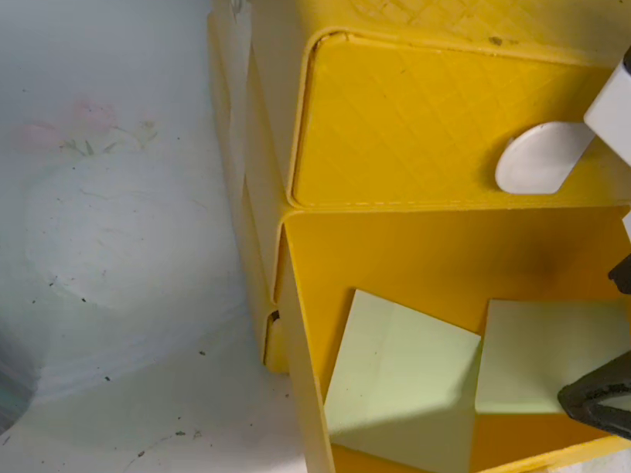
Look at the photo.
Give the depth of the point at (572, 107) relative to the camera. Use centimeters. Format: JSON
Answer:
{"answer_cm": 18.8}
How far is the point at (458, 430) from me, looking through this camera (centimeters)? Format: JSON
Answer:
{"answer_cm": 24.2}
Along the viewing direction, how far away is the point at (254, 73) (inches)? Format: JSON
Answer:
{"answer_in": 9.6}
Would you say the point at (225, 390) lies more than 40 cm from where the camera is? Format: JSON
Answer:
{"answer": false}
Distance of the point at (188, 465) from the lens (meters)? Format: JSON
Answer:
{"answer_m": 0.300}
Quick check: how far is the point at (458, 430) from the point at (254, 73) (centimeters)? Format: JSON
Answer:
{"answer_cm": 17.6}
